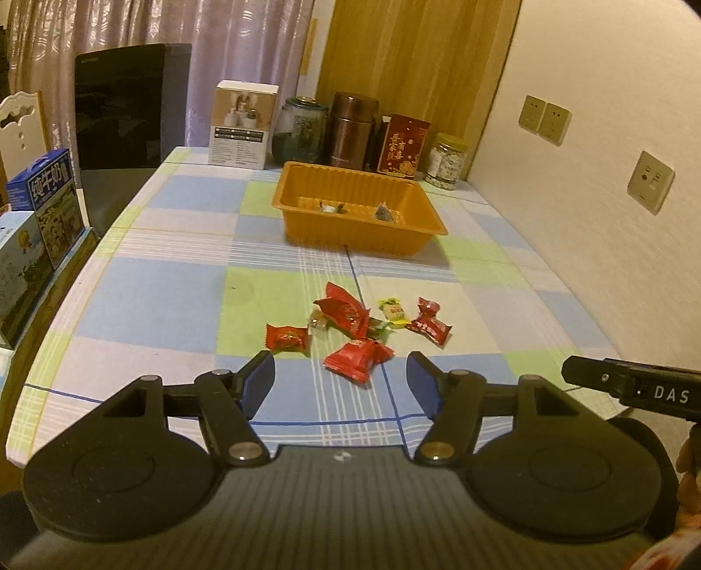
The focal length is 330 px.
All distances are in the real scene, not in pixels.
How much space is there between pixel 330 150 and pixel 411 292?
0.461m

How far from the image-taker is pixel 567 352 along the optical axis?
16.43 inches

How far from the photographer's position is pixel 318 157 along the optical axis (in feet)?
2.455

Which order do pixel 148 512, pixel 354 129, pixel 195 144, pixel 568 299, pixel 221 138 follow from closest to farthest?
pixel 148 512 < pixel 568 299 < pixel 221 138 < pixel 354 129 < pixel 195 144

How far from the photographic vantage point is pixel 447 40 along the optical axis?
0.669 meters

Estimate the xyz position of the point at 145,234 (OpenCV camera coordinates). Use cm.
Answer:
(-30.2, -6.5, 43.5)

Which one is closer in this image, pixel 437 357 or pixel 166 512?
pixel 166 512

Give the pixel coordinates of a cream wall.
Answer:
(614, 88)

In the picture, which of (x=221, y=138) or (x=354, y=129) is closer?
(x=221, y=138)

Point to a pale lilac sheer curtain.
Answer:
[131,26]

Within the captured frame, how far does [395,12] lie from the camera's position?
609 mm

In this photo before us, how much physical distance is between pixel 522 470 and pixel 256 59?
1.698 m

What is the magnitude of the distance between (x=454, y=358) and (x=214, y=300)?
0.298 meters

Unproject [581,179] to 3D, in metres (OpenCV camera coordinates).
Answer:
(0.507, -0.207, 0.537)

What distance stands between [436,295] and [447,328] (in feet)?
0.278

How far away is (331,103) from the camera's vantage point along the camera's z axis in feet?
2.456

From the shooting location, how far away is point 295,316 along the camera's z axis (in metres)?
0.382

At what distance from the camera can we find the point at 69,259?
71.0 centimetres

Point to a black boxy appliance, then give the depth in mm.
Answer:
(131, 105), 685 mm

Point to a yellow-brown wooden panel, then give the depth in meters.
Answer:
(416,52), 0.690 meters

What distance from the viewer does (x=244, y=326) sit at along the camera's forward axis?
1.149ft
